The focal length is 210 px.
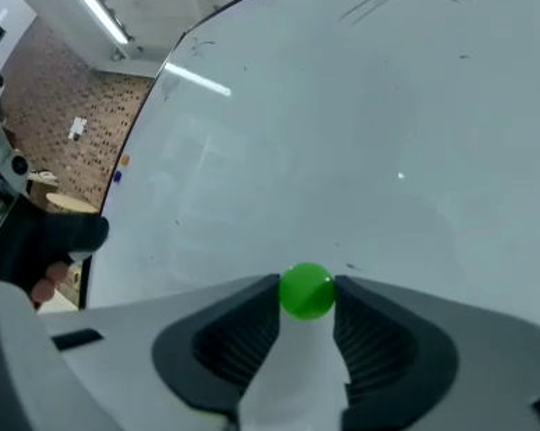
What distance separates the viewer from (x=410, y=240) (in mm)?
106

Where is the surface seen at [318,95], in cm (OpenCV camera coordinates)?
(4.0, -10.2, 15.6)

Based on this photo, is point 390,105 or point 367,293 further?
point 390,105

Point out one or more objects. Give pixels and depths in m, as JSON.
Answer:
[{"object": "small round green magnet", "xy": [309, 289], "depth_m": 0.114}]

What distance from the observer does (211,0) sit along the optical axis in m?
1.307

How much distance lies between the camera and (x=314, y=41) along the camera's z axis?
0.169 metres

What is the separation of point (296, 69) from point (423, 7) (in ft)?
0.471

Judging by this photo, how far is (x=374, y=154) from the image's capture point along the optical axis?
0.123 m

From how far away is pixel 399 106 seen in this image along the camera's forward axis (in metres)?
0.114

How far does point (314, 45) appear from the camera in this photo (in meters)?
0.168

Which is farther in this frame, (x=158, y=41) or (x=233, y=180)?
(x=158, y=41)

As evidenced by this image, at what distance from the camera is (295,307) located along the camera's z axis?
0.382 feet

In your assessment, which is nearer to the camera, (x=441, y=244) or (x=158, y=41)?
(x=441, y=244)

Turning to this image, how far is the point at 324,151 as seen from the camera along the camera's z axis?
14.6 cm

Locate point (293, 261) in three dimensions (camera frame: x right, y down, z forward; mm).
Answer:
(16, 33, 150)

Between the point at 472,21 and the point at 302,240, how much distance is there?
0.763ft

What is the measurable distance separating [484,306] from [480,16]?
0.737 feet

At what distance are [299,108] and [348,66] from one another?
0.191 ft
